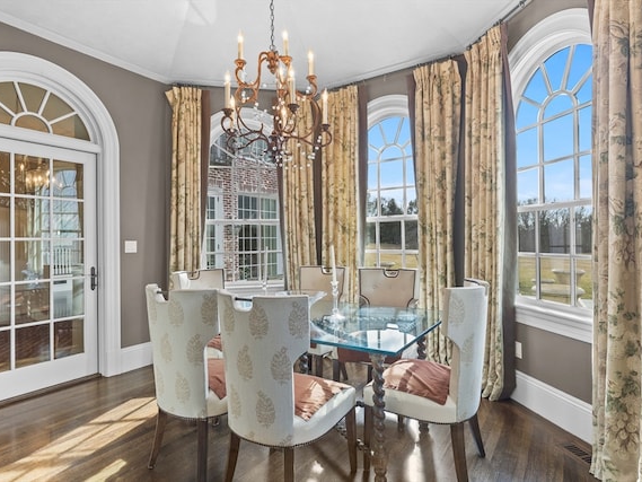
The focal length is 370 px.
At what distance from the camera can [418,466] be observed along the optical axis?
2114 millimetres

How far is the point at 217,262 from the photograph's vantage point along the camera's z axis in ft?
15.0

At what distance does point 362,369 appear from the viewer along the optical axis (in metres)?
3.66

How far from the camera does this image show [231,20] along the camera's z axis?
3630 millimetres

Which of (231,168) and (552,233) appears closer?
(552,233)

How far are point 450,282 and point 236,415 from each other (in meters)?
2.30

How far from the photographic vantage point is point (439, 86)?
3471mm

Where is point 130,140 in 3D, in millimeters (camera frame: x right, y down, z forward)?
(-1959, -1033, 3867)

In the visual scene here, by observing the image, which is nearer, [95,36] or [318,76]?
[95,36]

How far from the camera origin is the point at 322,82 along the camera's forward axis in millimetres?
4325

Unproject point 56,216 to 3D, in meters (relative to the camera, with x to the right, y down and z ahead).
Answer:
(-2.42, -0.23, 3.46)

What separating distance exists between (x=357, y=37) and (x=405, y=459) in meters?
3.65

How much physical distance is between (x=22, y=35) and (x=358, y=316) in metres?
3.54

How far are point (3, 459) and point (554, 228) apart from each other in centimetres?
391

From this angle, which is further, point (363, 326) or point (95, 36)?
point (95, 36)

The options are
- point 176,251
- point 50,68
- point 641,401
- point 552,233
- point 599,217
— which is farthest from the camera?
point 176,251

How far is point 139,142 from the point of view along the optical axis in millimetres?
3944

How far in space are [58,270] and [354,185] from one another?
118 inches

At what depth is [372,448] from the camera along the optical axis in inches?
74.1

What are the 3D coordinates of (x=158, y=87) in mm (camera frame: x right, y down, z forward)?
(-1770, -1674, 4095)

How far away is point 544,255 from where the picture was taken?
2818mm

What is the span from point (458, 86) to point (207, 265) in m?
3.34

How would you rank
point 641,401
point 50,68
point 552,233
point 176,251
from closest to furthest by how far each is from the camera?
point 641,401 < point 552,233 < point 50,68 < point 176,251
